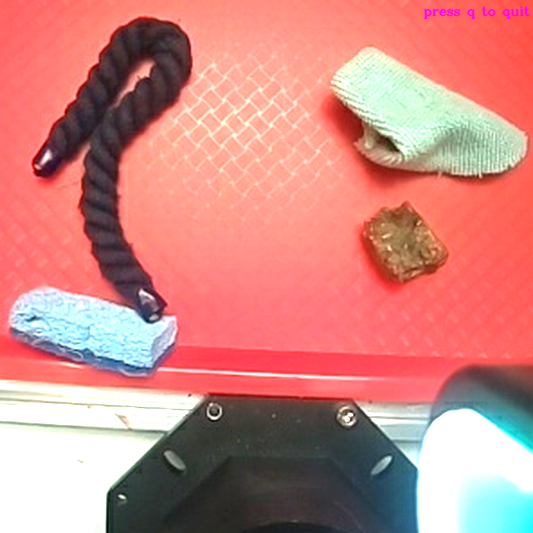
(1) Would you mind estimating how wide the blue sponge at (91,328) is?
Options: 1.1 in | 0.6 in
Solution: 1.1 in
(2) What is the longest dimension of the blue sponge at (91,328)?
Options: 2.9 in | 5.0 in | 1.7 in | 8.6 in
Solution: 2.9 in
